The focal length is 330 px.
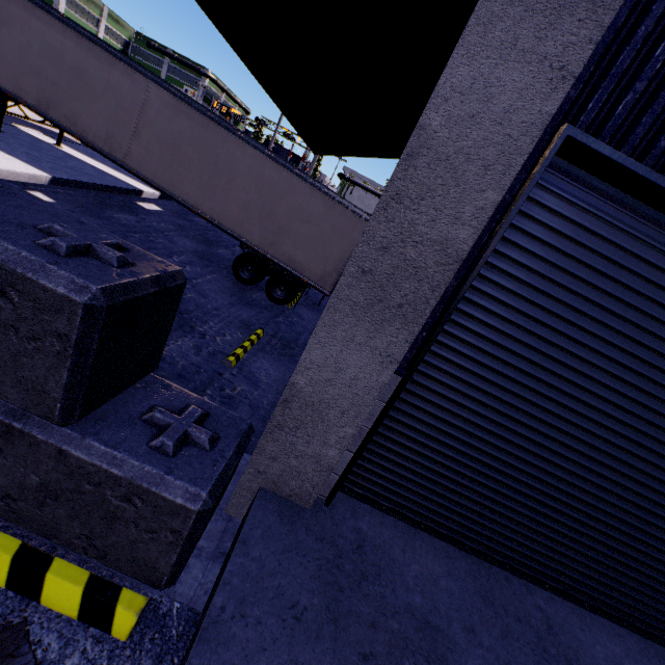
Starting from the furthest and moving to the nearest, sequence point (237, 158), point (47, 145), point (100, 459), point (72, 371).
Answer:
1. point (47, 145)
2. point (237, 158)
3. point (100, 459)
4. point (72, 371)

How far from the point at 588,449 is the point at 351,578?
236cm

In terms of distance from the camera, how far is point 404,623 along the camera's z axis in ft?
8.29

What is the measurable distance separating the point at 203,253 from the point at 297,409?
10.7 metres

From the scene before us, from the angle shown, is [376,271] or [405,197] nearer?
[405,197]

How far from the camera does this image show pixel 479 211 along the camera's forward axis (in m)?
2.16

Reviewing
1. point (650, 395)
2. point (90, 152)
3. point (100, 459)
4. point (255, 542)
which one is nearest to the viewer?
point (100, 459)

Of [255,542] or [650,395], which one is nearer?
[255,542]

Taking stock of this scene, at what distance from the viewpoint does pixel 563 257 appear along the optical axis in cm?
253

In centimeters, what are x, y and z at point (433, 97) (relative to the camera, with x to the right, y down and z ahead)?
(61, -141, 200)

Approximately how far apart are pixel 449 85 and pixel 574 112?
85cm

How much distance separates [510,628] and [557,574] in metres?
0.94

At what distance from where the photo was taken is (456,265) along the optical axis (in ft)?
7.45

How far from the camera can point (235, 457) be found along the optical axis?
258cm

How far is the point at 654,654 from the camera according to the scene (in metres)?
3.43

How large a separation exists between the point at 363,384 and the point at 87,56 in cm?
1310

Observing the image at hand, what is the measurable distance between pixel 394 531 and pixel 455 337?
2028 mm

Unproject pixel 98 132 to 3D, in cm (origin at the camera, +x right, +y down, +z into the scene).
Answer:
(-717, -612, 1017)

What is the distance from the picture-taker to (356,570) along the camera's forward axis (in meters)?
2.73

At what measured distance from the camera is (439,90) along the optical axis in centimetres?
198

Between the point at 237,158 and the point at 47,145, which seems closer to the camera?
the point at 237,158

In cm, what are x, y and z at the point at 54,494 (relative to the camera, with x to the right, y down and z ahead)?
(-184, 107, 220)

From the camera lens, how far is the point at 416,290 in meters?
2.35
